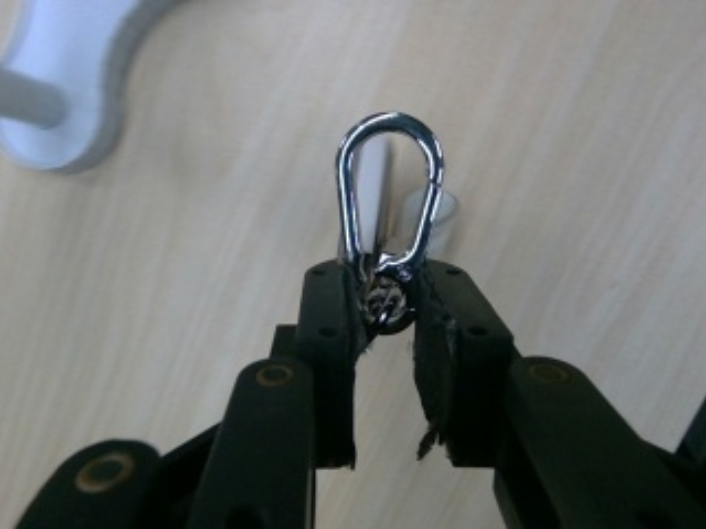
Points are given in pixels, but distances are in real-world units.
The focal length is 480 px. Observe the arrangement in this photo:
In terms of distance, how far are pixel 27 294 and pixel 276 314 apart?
0.420ft

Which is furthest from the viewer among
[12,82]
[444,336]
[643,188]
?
[643,188]

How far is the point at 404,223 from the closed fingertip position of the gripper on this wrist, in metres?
0.11

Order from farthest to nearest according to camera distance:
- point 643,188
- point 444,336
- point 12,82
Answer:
1. point 643,188
2. point 12,82
3. point 444,336

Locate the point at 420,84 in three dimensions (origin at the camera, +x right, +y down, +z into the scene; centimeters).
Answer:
(2.9, -7.9, 21.1)

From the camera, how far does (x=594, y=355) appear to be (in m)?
0.22

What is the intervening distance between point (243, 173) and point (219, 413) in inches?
4.61

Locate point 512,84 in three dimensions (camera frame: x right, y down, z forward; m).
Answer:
(0.069, -0.078, 0.207)

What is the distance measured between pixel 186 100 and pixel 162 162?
3.1 cm

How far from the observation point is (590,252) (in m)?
0.21

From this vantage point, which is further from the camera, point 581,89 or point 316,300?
point 581,89

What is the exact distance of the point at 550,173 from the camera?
21.0cm

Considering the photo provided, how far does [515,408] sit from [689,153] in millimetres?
194

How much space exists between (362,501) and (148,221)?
17.0 cm

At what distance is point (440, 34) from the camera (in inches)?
8.18

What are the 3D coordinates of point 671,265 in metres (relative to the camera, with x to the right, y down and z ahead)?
(0.139, 0.000, 0.209)

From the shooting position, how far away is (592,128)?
207 millimetres

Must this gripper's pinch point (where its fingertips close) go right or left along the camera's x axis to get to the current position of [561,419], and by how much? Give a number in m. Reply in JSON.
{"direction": "right", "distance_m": 0.019}

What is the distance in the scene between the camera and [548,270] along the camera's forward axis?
214mm

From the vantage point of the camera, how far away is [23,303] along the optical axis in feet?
0.78

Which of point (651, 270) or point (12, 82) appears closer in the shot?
point (12, 82)

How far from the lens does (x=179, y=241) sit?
22.7 centimetres

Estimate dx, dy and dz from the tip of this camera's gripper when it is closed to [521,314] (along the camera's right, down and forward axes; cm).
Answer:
(6.8, 1.5, 10.3)

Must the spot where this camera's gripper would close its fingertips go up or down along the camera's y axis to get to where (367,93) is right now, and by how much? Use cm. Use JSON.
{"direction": "up", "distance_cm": 8.3}

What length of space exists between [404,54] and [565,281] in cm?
12.3

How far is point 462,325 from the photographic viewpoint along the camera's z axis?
7.9 cm

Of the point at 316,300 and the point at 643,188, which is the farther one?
the point at 643,188
